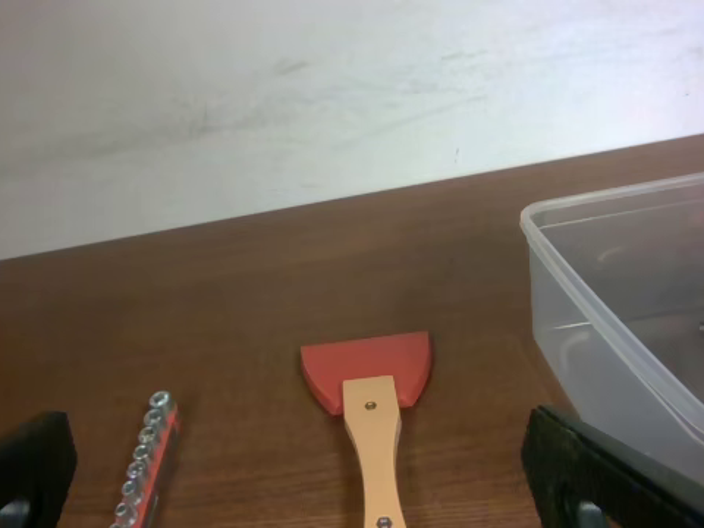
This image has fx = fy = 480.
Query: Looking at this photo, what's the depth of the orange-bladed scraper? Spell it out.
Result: Thirty-three centimetres
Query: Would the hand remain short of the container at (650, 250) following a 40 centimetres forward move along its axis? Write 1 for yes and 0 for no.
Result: 0
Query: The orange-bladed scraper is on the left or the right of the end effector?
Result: Right
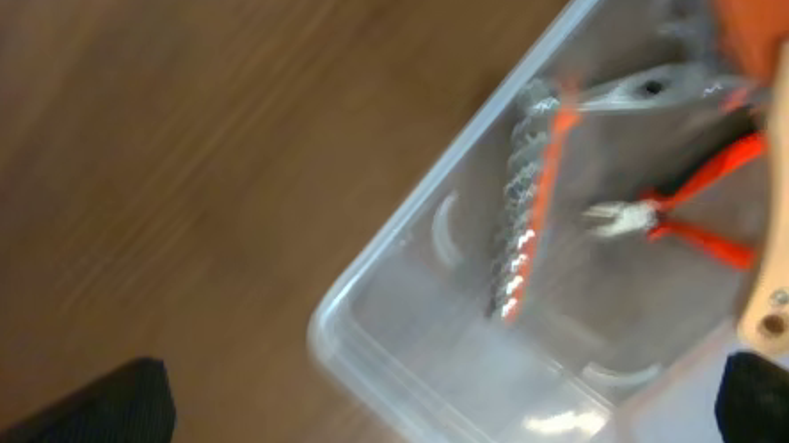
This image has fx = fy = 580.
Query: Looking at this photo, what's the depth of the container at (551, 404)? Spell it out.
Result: Thirty-two centimetres
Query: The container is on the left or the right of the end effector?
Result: Right
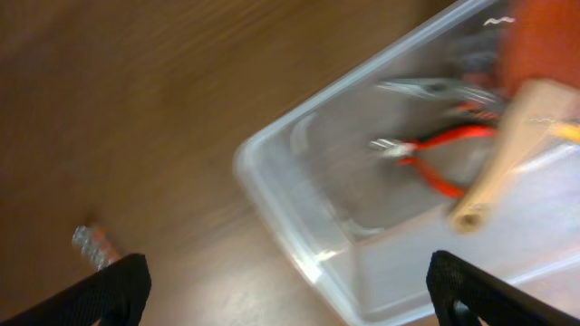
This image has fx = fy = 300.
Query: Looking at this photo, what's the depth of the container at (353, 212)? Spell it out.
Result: Thirty-one centimetres
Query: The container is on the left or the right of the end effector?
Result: Right
